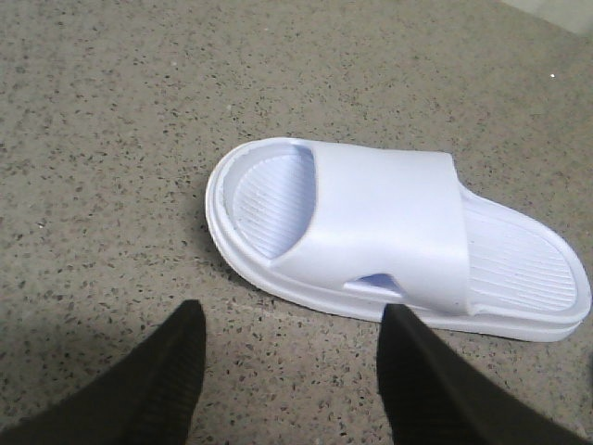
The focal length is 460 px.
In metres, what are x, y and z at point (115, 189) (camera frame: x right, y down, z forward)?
(-0.090, -0.007, 0.229)

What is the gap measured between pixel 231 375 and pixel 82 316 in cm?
6.8

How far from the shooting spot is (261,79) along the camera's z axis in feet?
1.012

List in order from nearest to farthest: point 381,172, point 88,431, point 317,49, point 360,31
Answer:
point 88,431 < point 381,172 < point 317,49 < point 360,31

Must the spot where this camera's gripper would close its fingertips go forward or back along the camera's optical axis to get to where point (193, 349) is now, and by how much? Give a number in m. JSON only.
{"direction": "back", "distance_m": 0.019}

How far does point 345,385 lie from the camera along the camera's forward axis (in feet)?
0.729

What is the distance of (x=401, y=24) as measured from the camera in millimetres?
412

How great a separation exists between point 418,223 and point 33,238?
0.176m

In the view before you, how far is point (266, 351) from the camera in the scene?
0.708ft

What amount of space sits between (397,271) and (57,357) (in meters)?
0.148

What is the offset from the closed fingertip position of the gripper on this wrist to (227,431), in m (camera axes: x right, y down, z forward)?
(-0.029, 0.062, 0.077)

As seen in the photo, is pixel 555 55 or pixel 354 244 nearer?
pixel 354 244

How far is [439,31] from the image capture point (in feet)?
1.410

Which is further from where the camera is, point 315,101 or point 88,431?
point 315,101

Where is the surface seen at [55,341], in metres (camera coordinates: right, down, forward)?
(-0.097, 0.055, 0.186)

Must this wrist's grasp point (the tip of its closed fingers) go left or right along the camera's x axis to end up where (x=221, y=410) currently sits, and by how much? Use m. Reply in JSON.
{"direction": "left", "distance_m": 0.032}

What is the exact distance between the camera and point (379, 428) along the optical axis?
0.218 metres

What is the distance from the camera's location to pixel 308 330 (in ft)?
0.752

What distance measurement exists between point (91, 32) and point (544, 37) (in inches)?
18.45

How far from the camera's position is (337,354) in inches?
9.00

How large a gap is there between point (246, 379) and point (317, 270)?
0.191 feet

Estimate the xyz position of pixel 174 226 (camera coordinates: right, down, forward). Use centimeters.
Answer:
(-6.2, 1.1, 23.0)

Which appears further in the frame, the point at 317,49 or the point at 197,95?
the point at 317,49

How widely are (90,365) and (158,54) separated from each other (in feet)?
0.613

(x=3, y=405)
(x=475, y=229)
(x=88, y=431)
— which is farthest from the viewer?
(x=475, y=229)

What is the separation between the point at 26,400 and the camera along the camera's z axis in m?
0.172

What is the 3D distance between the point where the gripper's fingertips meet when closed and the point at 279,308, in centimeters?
11.5
